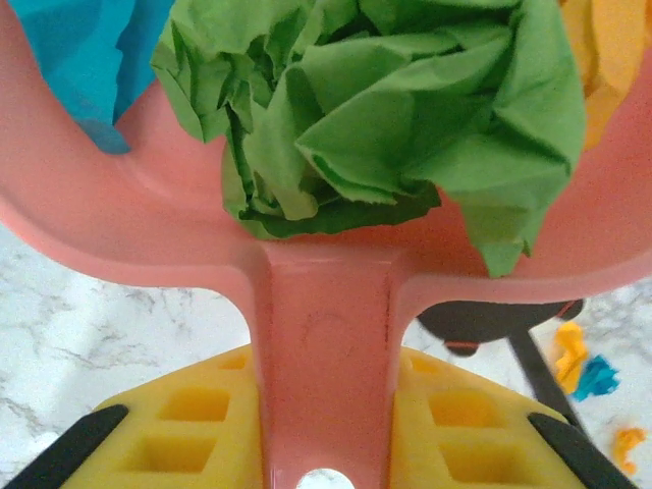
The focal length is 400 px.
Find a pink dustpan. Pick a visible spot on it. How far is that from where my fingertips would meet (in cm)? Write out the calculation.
Where the fingertips would meet: at (328, 367), depth ~ 9.5 cm
Pink dustpan: at (329, 305), depth ~ 6.8 cm
Ahead = object depth - fingertip depth = 6.8 - 9.5 = -2.7 cm
Right of the fingertips ~ 0.0 cm
Down from the fingertips ~ -1.9 cm
Distance = sqrt(ahead**2 + right**2 + down**2) = sqrt((-2.7)**2 + 0.0**2 + (-1.9)**2) = 3.3 cm
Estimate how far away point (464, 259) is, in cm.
7.0
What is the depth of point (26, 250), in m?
0.329
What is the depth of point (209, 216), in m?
0.092
